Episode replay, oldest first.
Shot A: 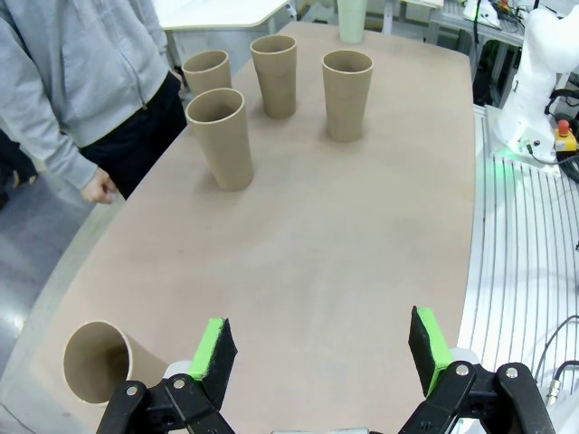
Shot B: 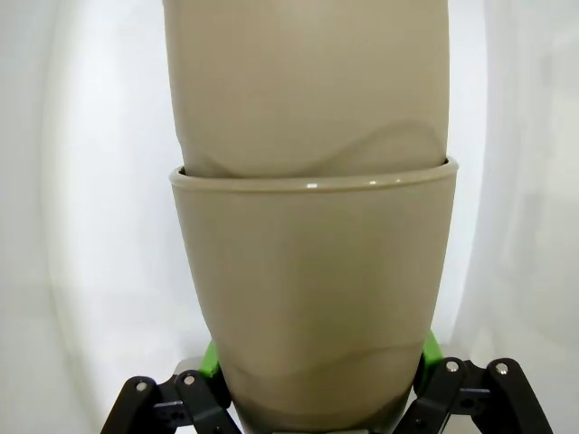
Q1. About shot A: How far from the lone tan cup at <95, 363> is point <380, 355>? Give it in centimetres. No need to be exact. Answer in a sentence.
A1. From point <380, 355> to the lone tan cup at <95, 363> it is 35 centimeters.

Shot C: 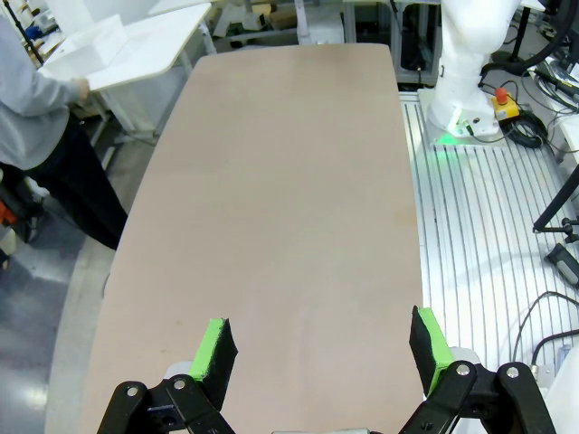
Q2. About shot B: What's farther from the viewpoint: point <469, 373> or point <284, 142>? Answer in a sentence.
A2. Of point <469, 373> and point <284, 142>, the more distant from the viewpoint is point <469, 373>.

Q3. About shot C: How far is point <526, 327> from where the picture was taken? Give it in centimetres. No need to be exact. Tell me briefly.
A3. Point <526, 327> sits 56 centimeters from the camera.

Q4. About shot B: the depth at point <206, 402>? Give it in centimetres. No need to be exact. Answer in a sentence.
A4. The estimated depth of point <206, 402> from the camera is 8 centimeters.

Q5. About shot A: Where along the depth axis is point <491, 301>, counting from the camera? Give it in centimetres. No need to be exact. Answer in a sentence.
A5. Seen from the camera, point <491, 301> lies at a depth of 56 centimeters.

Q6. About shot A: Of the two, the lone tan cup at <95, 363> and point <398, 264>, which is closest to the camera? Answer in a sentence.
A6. Between the lone tan cup at <95, 363> and point <398, 264>, the one that comes first in depth is the lone tan cup at <95, 363>.

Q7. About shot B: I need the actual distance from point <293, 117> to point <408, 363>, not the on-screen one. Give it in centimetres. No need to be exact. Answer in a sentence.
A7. In the real scene, point <293, 117> and point <408, 363> are separated by 8 centimeters, point to point.

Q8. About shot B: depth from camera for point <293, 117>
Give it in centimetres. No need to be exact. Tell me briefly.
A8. Along the camera's viewing axis, point <293, 117> is 6 centimeters out.

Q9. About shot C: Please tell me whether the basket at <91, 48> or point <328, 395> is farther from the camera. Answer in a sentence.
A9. Ranking the basket at <91, 48> and point <328, 395> by depth, the farther comes out as the basket at <91, 48>.

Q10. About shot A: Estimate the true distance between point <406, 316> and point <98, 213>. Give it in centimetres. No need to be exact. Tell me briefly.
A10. The straight-line distance between point <406, 316> and point <98, 213> is 184 centimeters.

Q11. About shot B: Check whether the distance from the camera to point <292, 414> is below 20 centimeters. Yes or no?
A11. Yes

